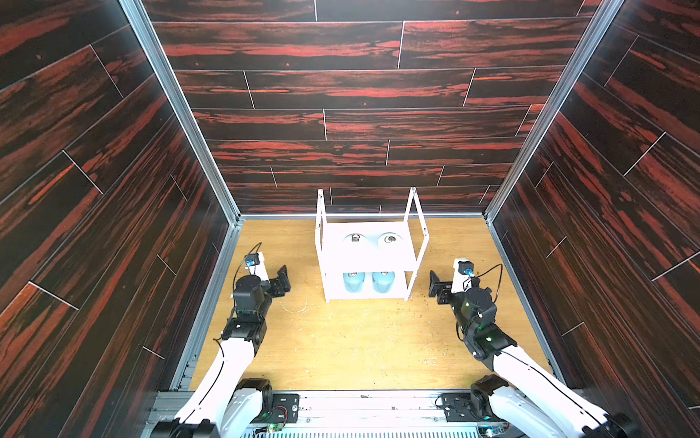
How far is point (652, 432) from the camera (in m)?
0.601
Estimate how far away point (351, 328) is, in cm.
90.8
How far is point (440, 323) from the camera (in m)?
0.921
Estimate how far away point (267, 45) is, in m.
0.732
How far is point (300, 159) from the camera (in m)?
1.012
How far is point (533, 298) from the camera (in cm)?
98.4
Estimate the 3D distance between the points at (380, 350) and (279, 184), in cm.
75.9
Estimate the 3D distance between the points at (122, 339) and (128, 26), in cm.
79.0
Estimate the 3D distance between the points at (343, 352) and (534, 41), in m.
1.056
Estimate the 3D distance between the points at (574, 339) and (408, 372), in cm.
49.9
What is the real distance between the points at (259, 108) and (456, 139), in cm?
68.5
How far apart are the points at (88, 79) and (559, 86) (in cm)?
123.1
